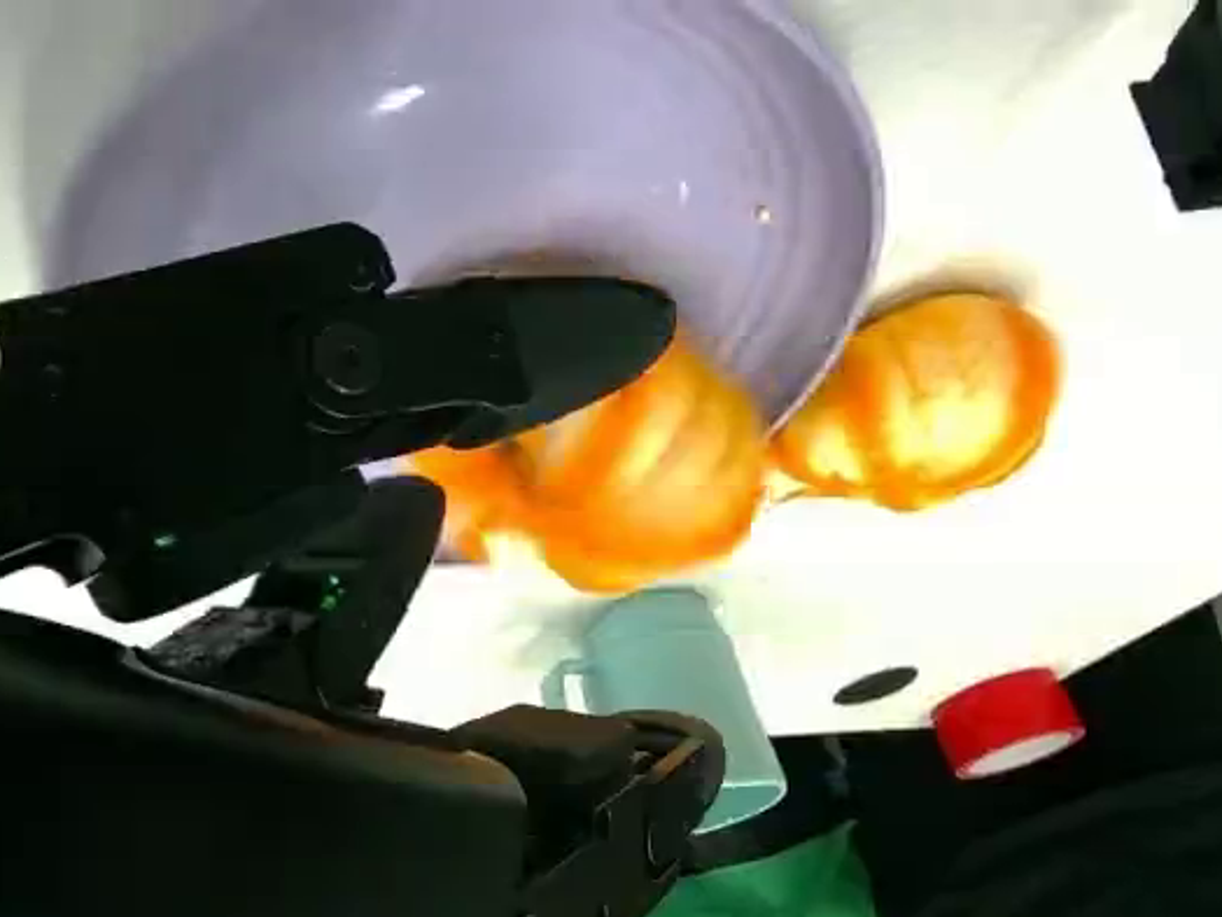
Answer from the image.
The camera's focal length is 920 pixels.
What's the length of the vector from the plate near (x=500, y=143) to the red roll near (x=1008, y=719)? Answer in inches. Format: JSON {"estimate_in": 23.5}
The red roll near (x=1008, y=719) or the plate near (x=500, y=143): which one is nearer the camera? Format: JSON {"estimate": "plate"}
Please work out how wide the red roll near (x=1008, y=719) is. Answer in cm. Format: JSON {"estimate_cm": 9.7}
